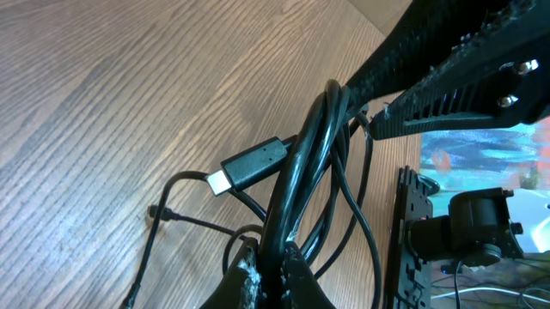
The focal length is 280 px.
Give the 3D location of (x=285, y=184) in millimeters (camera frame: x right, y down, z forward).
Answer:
(3, 10, 89)

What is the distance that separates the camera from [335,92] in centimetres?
10.8

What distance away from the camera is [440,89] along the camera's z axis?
0.119m

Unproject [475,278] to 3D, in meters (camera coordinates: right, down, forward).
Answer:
(0.906, 0.562, 1.254)

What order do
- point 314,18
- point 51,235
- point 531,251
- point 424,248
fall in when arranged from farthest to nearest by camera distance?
point 314,18 > point 424,248 > point 531,251 > point 51,235

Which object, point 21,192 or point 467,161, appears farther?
point 467,161

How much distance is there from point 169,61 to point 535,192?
483 millimetres

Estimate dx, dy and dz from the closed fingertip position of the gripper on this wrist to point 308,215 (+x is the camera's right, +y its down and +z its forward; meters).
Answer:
(0.047, 0.051, 0.299)

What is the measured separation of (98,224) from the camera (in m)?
0.262

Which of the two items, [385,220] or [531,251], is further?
[385,220]

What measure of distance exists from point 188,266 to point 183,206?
64 mm

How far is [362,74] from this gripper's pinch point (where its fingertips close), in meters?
0.099

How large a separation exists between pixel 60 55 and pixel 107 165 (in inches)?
5.38

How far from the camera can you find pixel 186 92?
0.368 meters

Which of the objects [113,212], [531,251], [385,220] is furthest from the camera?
[385,220]

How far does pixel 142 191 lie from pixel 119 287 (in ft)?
0.302

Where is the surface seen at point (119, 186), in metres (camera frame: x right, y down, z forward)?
(-0.160, 0.033, 0.284)

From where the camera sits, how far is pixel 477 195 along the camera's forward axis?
36.0 centimetres

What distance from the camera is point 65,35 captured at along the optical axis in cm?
31.4

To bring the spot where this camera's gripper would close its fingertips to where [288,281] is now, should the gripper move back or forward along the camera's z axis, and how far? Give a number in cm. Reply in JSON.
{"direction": "back", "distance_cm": 3.0}

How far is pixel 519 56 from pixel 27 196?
0.349 meters

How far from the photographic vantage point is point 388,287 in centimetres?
40.3

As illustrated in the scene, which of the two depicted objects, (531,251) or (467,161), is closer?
(531,251)

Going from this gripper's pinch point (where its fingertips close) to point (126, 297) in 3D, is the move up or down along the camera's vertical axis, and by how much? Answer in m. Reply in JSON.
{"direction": "down", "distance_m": 0.096}

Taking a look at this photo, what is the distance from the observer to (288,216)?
0.087 metres

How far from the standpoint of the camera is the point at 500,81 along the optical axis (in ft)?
0.418

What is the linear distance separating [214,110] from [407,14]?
0.287m
